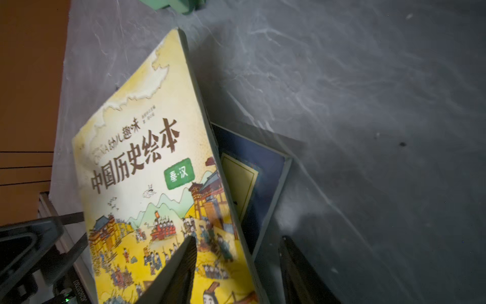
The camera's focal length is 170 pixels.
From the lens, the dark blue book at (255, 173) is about 10 cm away.
